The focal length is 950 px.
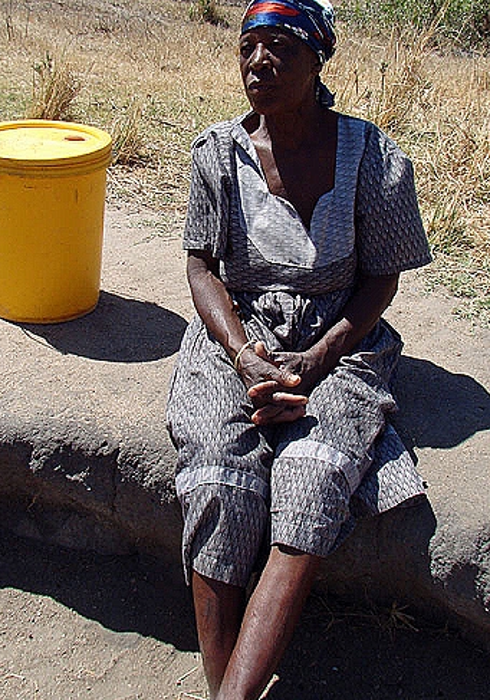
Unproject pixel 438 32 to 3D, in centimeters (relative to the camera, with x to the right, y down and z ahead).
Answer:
(158, -258, 776)

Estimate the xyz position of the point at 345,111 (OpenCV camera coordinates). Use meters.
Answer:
(0.64, -1.51, 6.02)

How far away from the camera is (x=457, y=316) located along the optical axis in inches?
144

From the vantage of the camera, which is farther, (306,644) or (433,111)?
(433,111)

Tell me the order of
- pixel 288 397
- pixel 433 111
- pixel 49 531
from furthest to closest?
1. pixel 433 111
2. pixel 49 531
3. pixel 288 397

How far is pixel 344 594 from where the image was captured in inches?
106

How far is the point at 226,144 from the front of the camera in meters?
2.67

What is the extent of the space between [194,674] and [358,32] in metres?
8.57

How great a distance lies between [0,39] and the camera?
29.7 feet

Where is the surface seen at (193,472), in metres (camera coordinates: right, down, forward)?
(-0.13, 0.30, 2.30)

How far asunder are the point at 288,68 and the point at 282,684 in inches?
63.6

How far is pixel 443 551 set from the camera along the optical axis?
7.95ft

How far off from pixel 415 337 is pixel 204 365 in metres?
1.13

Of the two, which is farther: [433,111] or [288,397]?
[433,111]

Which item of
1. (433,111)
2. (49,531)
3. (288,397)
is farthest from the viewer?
(433,111)

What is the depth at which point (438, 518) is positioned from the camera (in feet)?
8.05

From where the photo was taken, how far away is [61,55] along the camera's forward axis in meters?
7.92

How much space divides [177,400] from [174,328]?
0.86 meters

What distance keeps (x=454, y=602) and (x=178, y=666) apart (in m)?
0.76

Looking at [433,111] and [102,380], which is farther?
[433,111]

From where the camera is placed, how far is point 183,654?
2.63 meters

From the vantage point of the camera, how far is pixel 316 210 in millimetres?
2601

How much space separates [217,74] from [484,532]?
592 centimetres
